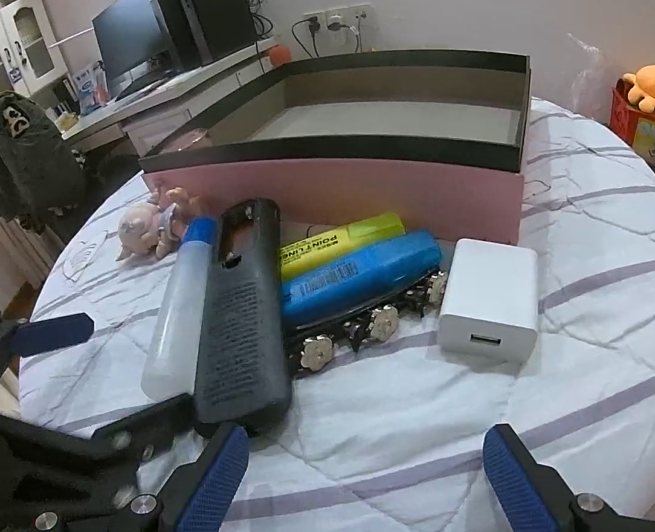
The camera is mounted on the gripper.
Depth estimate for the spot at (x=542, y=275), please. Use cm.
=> about 15.8 cm
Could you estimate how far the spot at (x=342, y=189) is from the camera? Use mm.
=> about 205 mm
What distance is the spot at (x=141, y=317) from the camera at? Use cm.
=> about 21.0 cm
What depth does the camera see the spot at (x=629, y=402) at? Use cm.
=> about 10.1 cm
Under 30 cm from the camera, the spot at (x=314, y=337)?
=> yes
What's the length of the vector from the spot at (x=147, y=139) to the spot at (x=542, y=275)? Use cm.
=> about 117.8 cm
